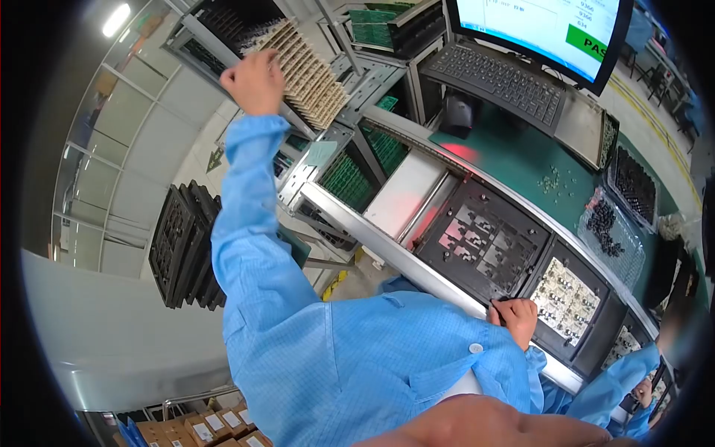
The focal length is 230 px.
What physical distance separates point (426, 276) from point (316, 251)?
3.260 feet

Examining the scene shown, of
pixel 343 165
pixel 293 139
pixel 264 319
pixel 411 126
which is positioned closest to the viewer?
pixel 264 319

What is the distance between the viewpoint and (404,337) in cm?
25.4

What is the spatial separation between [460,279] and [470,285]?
0.03m

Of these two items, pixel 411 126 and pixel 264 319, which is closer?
pixel 264 319

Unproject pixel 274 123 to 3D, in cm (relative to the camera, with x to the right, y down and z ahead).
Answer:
(-15.5, -16.4, 32.0)

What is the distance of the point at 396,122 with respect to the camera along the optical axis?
0.58 m

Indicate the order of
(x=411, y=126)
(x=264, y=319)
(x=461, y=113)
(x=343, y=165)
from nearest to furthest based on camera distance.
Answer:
1. (x=264, y=319)
2. (x=461, y=113)
3. (x=411, y=126)
4. (x=343, y=165)

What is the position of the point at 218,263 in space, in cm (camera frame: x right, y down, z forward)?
(-24.9, 6.3, 31.0)

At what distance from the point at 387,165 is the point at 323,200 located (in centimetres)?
54.1

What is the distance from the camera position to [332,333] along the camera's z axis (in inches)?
9.19

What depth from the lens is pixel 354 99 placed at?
0.70 meters

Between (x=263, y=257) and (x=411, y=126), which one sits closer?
(x=263, y=257)

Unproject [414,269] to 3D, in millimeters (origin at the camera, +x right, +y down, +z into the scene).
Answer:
(93, 96, 483)

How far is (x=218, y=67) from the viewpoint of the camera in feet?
1.39

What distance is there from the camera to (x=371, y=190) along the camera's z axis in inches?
42.53

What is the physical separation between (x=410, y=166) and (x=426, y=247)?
10.61 inches

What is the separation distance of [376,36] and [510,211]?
790 mm

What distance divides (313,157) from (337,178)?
0.20 m

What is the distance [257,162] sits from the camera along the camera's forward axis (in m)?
0.33

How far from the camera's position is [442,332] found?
0.886 ft

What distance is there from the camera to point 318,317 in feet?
0.82

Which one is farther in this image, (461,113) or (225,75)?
(461,113)
